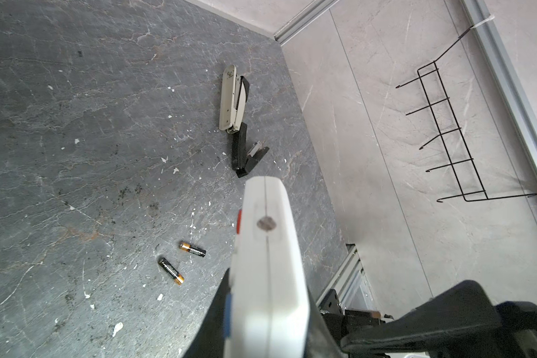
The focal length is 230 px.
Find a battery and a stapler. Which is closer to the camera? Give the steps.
Battery: pixel (165, 264), depth ≈ 31.5 cm
Stapler: pixel (235, 87), depth ≈ 51.4 cm
Depths: 31.5 < 51.4
Closer to the camera: battery
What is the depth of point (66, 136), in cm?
28.3
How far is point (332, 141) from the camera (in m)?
0.785
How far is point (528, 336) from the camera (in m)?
0.119
